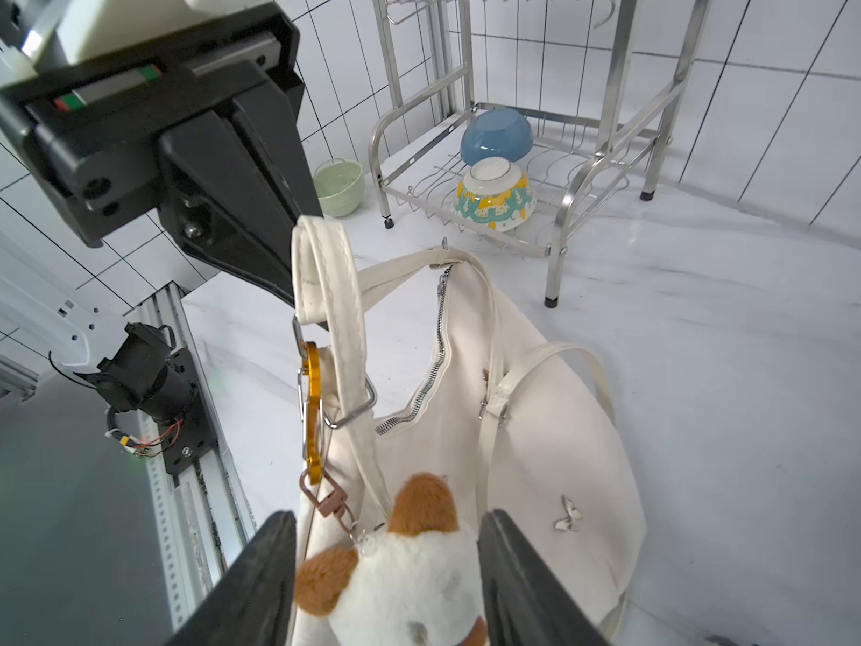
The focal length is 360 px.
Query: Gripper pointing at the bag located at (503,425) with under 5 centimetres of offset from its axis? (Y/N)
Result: N
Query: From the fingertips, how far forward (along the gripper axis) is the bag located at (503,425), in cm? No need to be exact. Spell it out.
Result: thirteen centimetres
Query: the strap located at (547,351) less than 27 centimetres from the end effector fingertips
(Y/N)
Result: Y
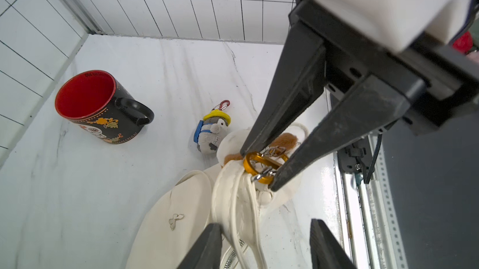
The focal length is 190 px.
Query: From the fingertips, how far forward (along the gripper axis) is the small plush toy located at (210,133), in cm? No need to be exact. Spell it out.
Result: twenty-six centimetres
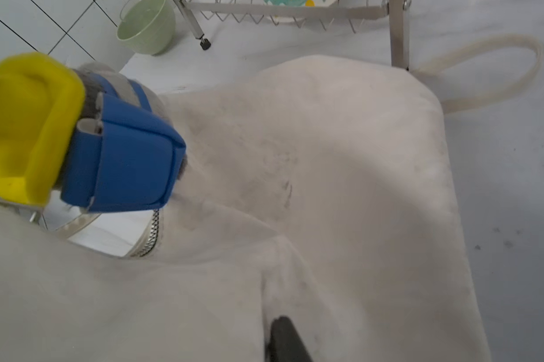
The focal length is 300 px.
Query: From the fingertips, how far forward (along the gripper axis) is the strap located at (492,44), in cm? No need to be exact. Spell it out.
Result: twenty-four centimetres
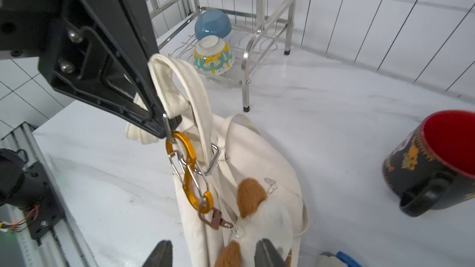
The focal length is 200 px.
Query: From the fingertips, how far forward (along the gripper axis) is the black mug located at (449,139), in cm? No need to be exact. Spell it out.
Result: twenty-one centimetres
